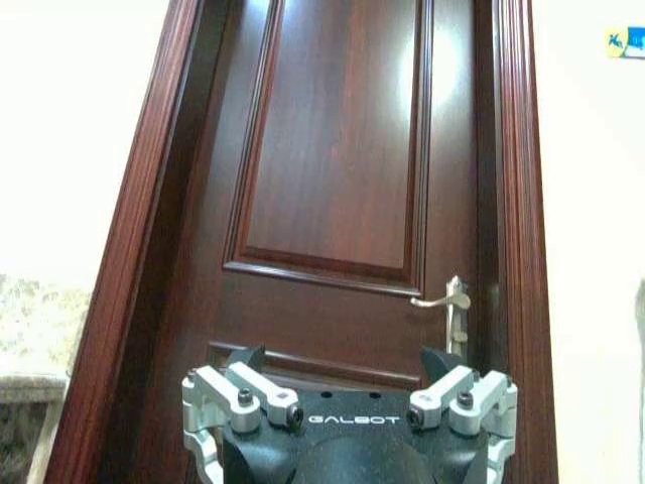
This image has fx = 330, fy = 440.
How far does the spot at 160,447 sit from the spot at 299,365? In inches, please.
12.0
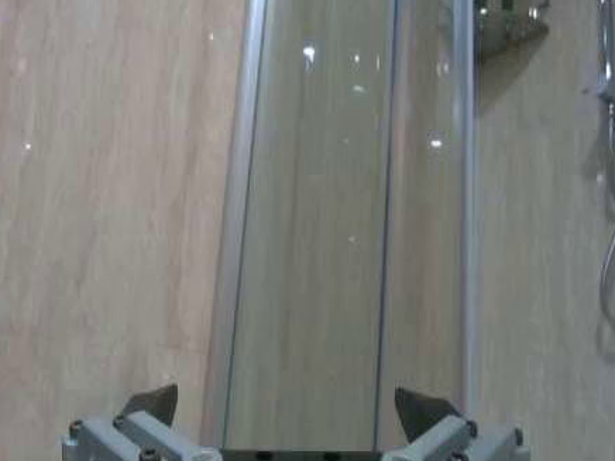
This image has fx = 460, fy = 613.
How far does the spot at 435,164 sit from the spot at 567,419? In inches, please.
31.4
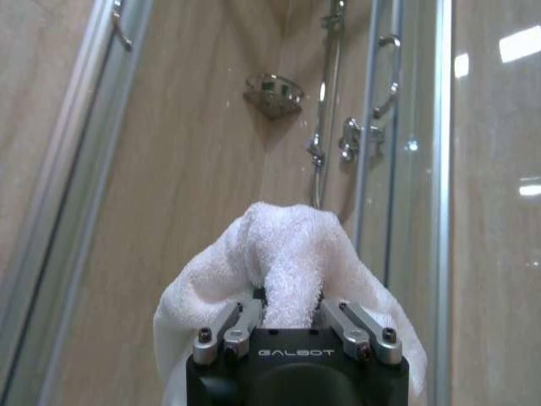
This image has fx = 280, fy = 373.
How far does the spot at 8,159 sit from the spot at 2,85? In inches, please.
5.5
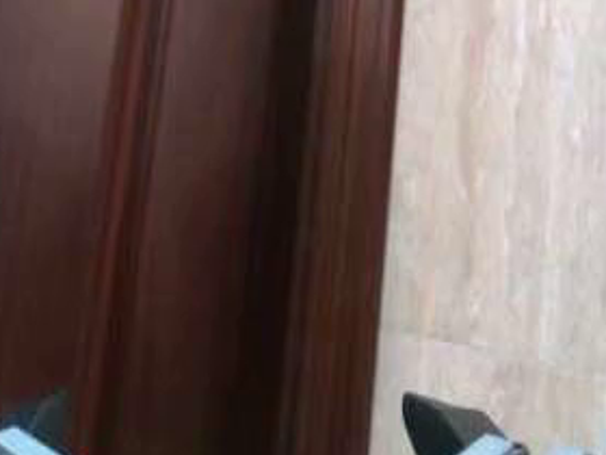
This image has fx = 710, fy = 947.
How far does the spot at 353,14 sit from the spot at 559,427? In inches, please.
12.7
